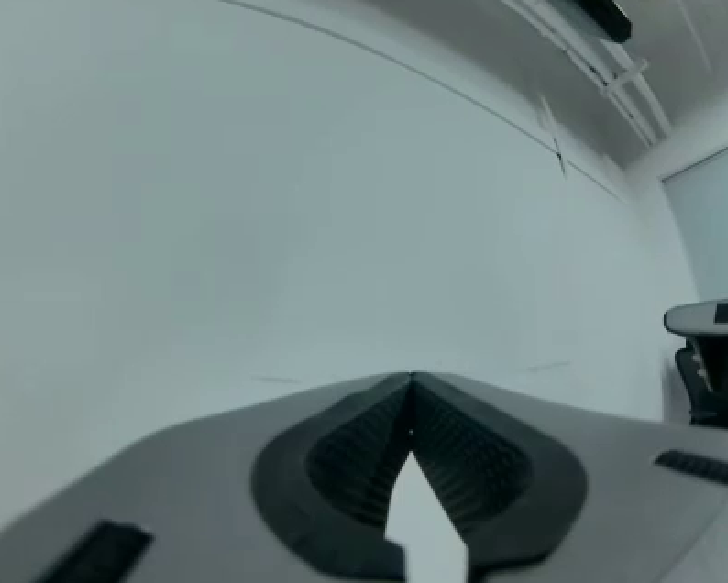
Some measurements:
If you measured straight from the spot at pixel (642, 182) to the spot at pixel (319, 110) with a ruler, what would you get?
82.5in
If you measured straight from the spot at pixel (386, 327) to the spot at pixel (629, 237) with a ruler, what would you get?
60.6in
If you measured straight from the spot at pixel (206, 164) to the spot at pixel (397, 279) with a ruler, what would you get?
15.5in
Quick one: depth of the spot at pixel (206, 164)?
16.0in
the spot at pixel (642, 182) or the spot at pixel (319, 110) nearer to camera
The spot at pixel (319, 110)
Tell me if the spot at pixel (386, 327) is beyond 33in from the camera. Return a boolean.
False
